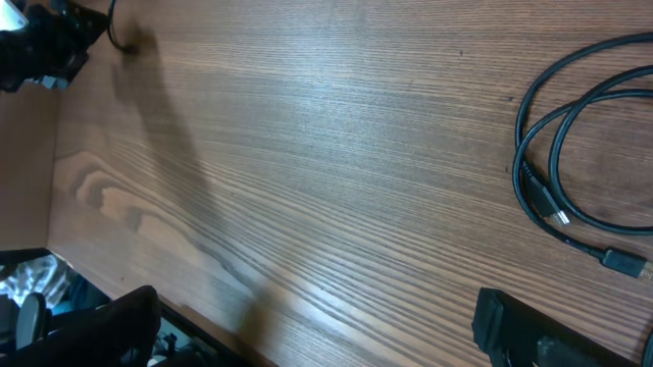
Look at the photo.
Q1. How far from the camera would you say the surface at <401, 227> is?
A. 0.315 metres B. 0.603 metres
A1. A. 0.315 metres

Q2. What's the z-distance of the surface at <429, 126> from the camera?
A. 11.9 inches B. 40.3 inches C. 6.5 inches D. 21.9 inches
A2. A. 11.9 inches

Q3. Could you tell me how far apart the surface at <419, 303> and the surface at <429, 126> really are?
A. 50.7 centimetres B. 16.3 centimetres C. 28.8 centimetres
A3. B. 16.3 centimetres

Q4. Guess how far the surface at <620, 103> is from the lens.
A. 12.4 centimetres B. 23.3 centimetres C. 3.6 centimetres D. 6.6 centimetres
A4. B. 23.3 centimetres

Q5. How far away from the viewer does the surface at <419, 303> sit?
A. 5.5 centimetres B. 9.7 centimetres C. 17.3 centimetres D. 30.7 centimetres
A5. D. 30.7 centimetres

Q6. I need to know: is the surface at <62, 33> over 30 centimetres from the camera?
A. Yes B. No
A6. A. Yes

